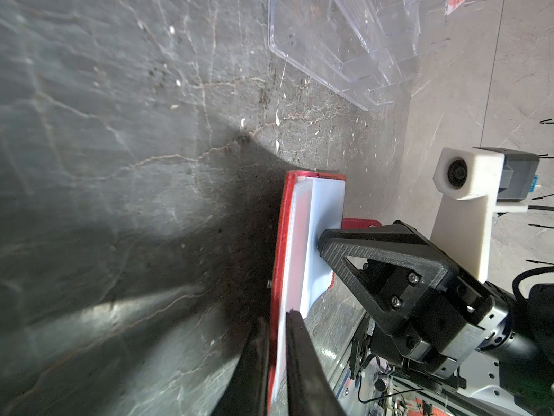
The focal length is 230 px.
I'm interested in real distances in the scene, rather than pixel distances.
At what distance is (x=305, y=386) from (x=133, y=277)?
60 millimetres

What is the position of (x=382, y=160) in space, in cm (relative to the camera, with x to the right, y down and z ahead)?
(18.8, -8.0, 40.7)

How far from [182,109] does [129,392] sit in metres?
0.09

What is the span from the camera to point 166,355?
3.59 inches

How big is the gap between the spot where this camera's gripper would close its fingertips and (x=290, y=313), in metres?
0.008

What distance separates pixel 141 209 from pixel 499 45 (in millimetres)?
887

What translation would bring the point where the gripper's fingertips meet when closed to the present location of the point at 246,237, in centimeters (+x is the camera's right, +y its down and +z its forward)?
(-1.6, -3.3, 2.3)

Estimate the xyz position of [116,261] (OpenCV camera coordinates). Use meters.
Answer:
(-0.048, 0.015, 0.071)

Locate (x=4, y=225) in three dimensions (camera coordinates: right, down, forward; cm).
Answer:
(-5.9, 0.3, 5.1)

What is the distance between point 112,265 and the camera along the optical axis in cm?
7.0

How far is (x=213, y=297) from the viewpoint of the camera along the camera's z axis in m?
0.11

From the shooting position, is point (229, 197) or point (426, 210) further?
point (426, 210)

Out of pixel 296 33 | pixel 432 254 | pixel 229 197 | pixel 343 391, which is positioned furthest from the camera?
pixel 343 391

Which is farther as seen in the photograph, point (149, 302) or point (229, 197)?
point (229, 197)

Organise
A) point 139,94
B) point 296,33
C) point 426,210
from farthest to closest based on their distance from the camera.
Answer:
point 426,210 → point 296,33 → point 139,94

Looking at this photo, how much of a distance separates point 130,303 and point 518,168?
8.45 inches

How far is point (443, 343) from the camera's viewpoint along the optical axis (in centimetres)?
15.8

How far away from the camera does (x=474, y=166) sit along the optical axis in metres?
0.15

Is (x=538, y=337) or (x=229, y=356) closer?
(x=229, y=356)

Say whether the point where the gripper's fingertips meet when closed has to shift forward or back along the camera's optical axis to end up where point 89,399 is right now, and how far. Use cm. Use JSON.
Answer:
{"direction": "back", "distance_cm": 2.5}

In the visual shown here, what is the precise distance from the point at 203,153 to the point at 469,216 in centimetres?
17.9

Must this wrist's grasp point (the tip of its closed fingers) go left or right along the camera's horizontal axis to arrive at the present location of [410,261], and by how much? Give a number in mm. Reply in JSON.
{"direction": "right", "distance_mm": 91}

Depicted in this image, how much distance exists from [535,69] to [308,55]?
76.5cm

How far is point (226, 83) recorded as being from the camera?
3.72 inches

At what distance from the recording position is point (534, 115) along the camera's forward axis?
0.55m

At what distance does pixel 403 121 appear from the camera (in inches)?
22.44

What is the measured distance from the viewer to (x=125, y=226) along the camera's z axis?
0.07 m
